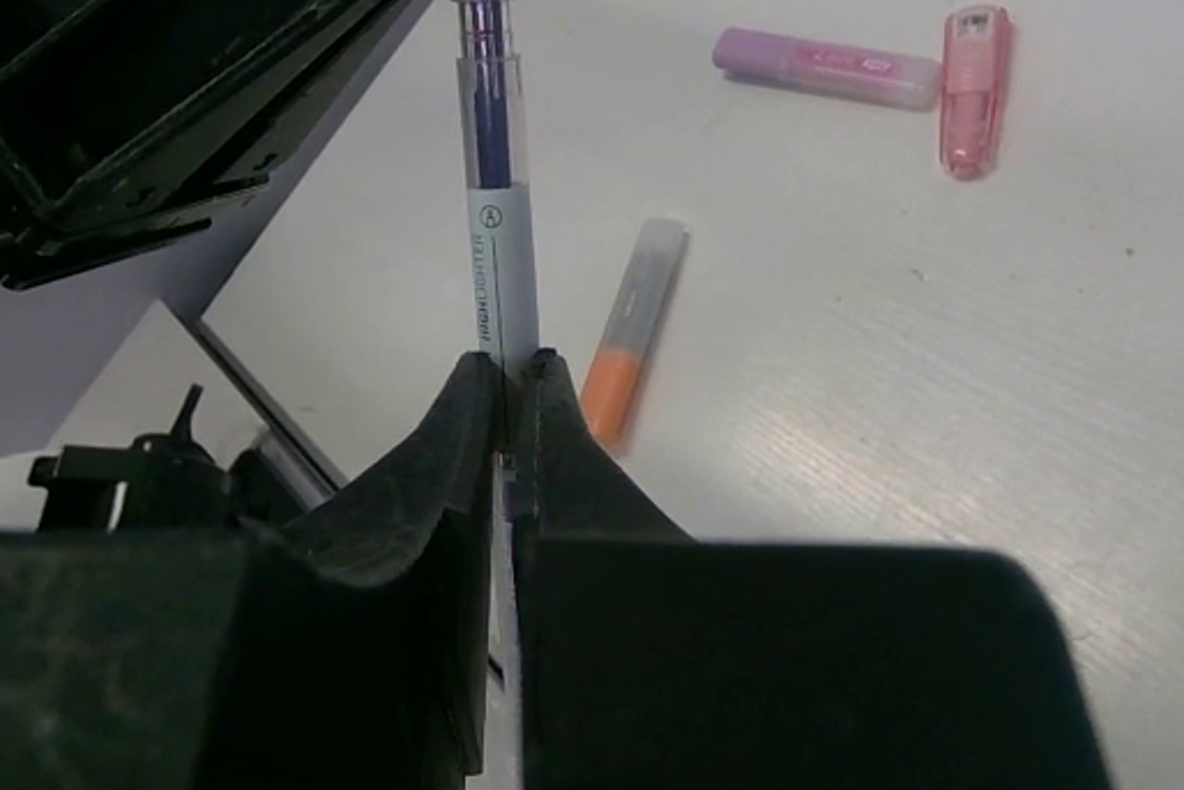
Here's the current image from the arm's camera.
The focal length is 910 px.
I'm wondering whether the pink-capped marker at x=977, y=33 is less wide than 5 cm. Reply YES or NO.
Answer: YES
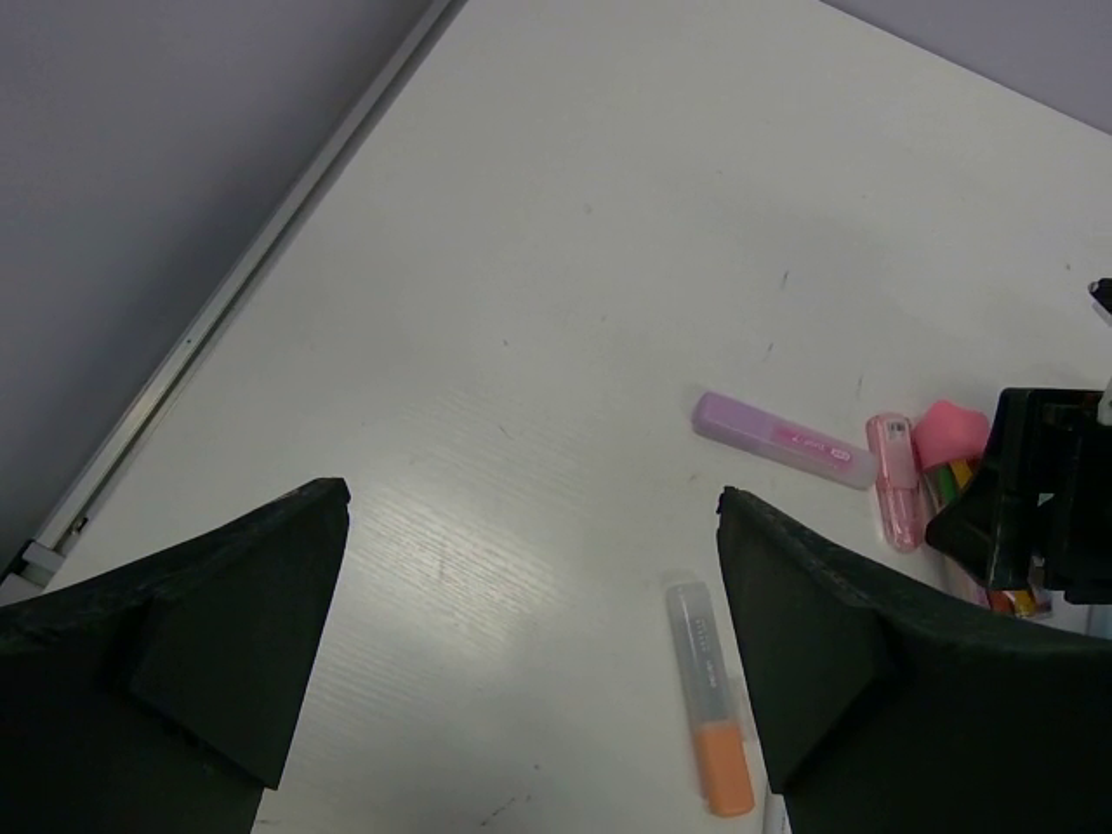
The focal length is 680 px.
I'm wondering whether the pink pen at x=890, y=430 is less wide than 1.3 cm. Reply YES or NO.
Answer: NO
